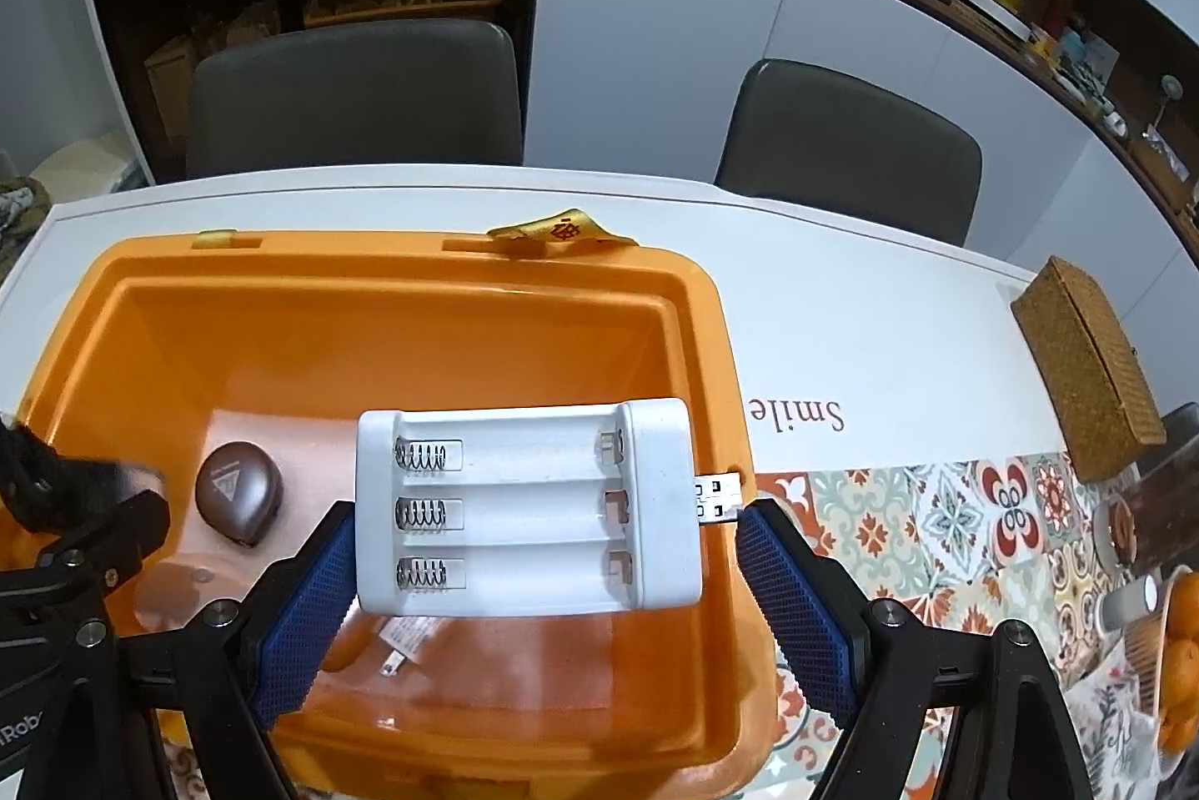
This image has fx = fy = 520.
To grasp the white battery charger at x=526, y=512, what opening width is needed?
Close to 4.6 cm.
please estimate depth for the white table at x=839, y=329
Maybe 39.1 cm.
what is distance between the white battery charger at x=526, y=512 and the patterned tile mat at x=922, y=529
Just about 34.3 cm.
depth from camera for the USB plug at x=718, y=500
Around 11.2 cm.
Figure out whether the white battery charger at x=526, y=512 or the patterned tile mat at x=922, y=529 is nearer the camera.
The white battery charger sits closer.
